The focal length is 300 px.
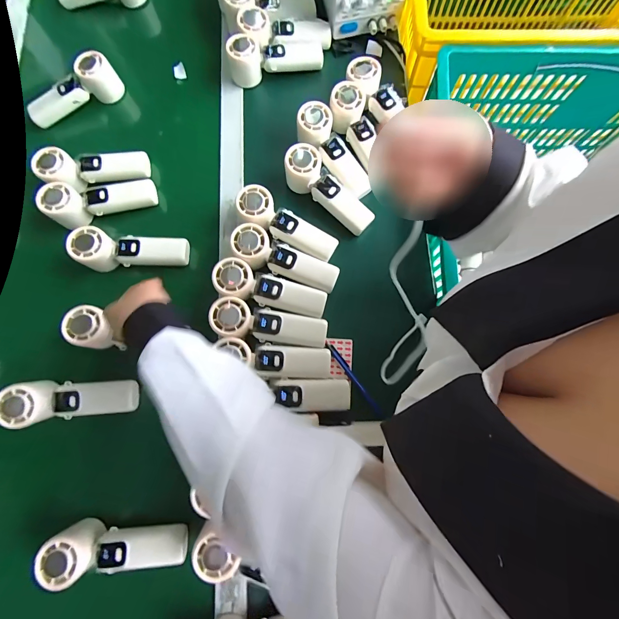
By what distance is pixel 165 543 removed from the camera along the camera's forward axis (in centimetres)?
39.3

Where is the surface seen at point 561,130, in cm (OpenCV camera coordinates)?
(54.6, -38.8, 65.7)

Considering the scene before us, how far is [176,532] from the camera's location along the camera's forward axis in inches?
15.87

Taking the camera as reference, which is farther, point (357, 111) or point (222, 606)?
point (357, 111)

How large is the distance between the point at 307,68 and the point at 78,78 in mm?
398

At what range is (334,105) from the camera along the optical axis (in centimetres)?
49.0

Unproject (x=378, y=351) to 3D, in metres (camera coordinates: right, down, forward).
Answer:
(0.104, 0.064, 0.460)

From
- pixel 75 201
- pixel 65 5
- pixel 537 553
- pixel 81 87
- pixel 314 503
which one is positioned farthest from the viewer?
pixel 65 5

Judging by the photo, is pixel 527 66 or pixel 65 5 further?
pixel 65 5

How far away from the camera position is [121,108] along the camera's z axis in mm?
587

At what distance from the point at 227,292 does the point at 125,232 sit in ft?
0.89

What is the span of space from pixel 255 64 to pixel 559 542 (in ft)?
2.27

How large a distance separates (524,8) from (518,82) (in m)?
0.54

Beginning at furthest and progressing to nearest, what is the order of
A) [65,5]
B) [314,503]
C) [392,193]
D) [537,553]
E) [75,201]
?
[65,5] > [75,201] > [392,193] > [314,503] > [537,553]

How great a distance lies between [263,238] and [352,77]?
31.2cm

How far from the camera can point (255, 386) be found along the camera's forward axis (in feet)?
0.95

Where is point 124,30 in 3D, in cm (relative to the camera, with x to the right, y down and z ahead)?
(-40.3, -60.8, 65.9)

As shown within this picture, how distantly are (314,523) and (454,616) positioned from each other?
0.10 m

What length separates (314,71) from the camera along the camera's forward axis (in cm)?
55.7

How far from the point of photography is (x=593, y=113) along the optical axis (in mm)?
597

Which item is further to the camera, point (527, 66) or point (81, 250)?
point (527, 66)

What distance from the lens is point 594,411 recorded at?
5.87 inches

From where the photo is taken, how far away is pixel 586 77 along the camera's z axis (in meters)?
0.53
